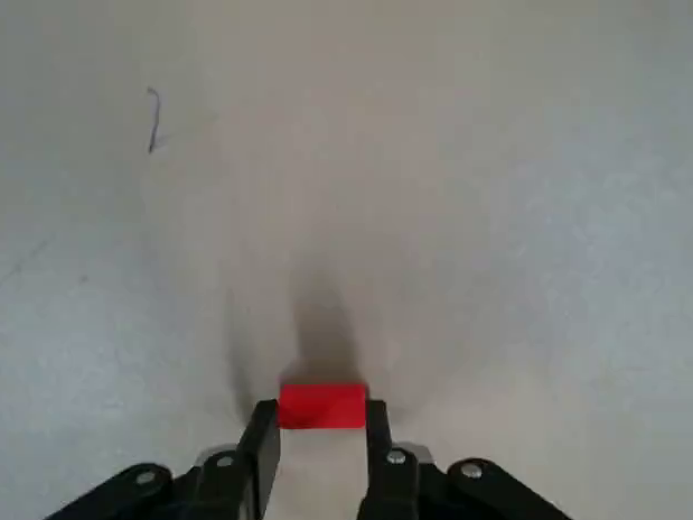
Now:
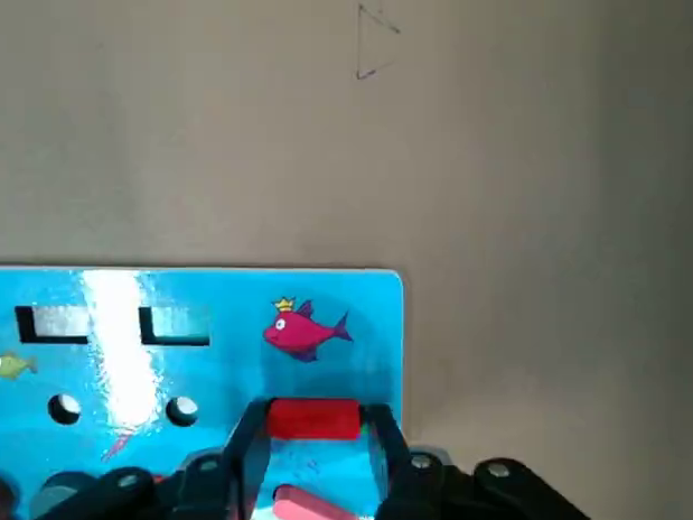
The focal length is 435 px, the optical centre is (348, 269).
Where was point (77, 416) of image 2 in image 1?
out of view
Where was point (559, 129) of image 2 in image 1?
out of view
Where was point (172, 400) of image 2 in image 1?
out of view
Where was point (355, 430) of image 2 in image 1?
moved
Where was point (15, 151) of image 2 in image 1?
out of view
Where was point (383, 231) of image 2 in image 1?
out of view
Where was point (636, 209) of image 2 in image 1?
out of view
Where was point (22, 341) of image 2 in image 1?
out of view
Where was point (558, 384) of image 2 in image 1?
out of view
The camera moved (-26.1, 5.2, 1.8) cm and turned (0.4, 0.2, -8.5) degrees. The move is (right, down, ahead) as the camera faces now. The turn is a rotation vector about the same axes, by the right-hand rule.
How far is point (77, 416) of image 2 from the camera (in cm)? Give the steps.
Same point in image 1: out of view, so can't triangulate
Depth by eye ≈ 16.6 cm
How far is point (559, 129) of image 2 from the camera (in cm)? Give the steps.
Same point in image 1: out of view, so can't triangulate
Depth by eye ≈ 14.3 cm
